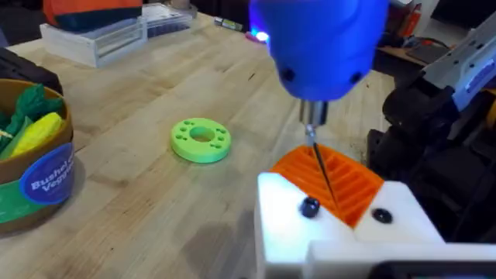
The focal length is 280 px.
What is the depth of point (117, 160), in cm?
37.2
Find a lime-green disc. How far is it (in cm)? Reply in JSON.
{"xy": [200, 136], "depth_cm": 43.5}
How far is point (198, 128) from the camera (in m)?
0.432
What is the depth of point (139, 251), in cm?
28.2
